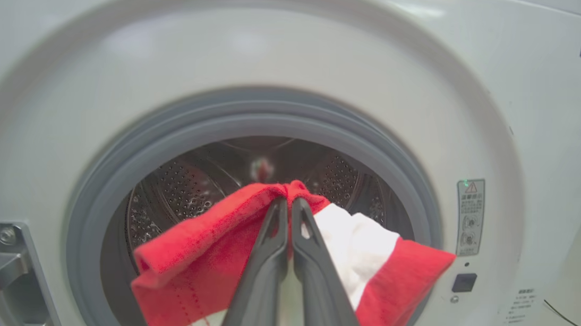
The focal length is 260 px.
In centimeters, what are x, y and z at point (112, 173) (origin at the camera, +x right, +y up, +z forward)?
(-11.4, -0.7, 16.4)

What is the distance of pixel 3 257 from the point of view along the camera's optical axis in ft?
0.563

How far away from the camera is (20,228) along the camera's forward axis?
0.557 feet

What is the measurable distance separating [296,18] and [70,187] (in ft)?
0.589

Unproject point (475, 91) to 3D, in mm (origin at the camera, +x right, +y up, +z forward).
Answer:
(117, 45, 165)

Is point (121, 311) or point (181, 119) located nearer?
point (181, 119)

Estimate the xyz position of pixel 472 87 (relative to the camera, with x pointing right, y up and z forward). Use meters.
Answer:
(0.115, 0.048, 0.164)

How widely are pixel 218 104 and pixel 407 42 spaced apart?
11.8cm

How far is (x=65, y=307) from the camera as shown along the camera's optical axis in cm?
19.7

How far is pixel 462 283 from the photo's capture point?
23.3cm

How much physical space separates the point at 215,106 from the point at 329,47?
76 millimetres

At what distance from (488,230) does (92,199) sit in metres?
0.293

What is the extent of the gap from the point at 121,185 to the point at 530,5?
0.915 ft

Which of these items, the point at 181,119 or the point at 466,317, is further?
the point at 466,317

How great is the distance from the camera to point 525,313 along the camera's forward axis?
251mm

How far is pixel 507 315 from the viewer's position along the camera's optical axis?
24.6cm

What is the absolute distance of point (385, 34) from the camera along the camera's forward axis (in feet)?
0.495

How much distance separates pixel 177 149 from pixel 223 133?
0.100ft

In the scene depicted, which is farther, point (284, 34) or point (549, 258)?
point (549, 258)

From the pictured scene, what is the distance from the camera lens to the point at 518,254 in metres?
0.215

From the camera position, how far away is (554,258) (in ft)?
0.747
